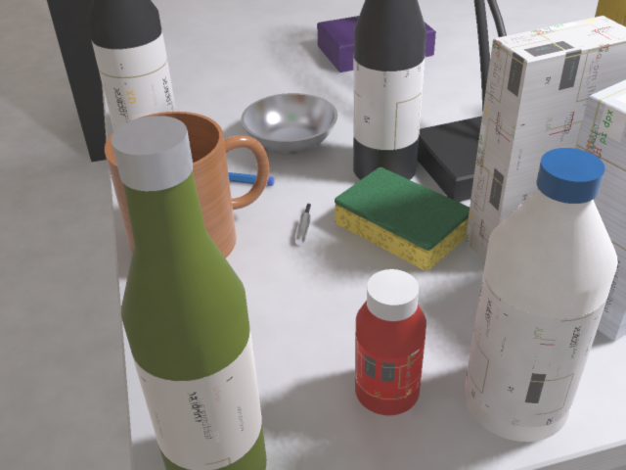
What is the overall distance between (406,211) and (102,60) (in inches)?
12.44

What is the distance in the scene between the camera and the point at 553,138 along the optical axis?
0.489 meters

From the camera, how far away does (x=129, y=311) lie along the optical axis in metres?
0.319

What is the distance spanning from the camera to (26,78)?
2.403 meters

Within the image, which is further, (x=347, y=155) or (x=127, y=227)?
(x=347, y=155)

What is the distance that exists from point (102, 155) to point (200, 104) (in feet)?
4.214

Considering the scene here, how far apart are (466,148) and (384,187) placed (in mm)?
99

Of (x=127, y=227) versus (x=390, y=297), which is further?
(x=127, y=227)

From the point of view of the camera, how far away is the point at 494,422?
1.407ft

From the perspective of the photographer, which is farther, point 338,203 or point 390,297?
point 338,203

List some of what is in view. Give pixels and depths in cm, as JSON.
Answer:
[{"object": "bottle", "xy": [185, 310], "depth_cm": 30.9}]

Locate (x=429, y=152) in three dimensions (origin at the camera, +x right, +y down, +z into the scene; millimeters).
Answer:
(107, -76, 640)

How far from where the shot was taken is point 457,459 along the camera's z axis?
421mm

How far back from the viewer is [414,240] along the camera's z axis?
54.1 centimetres

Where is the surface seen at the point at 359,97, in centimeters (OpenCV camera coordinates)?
(4.0, -11.8, 60.1)

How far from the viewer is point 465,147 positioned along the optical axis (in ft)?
2.103

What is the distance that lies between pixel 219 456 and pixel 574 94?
0.326 meters

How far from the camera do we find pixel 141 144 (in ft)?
0.896
